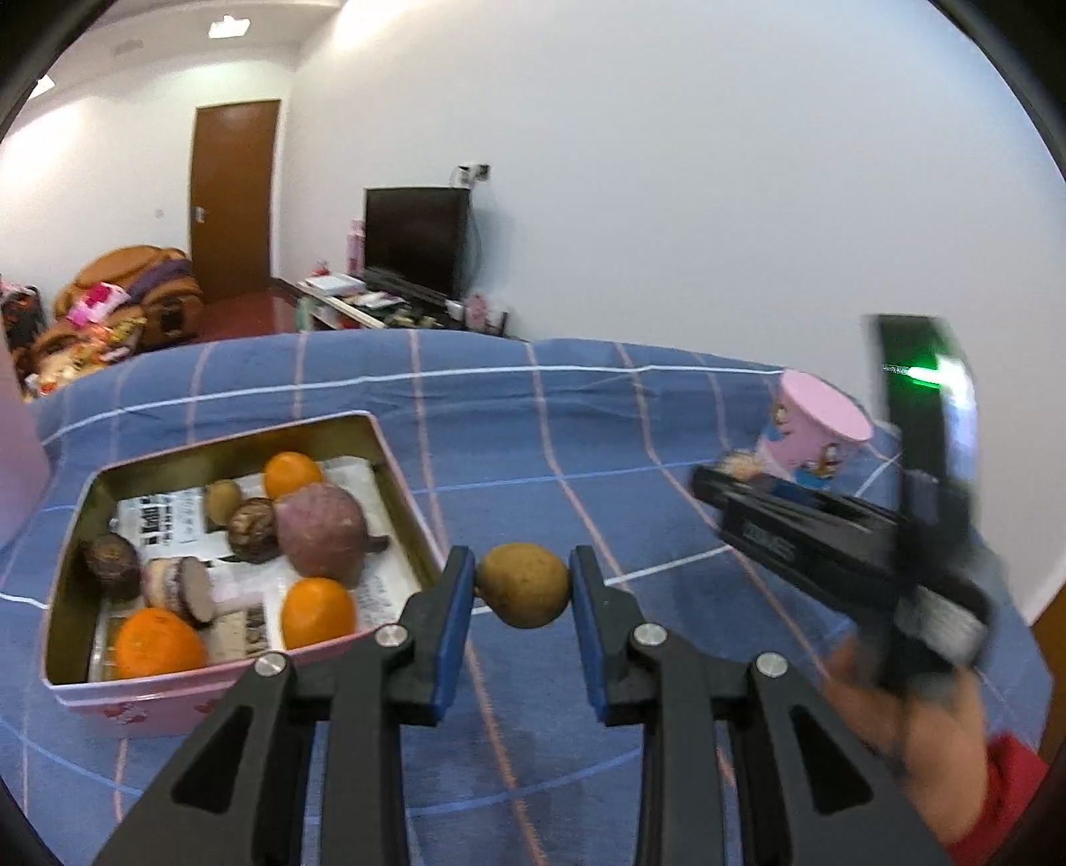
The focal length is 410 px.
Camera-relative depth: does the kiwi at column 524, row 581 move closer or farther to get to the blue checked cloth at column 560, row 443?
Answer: Farther
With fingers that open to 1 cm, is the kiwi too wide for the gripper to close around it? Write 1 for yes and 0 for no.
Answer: 1
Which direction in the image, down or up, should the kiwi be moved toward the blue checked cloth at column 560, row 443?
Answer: Up
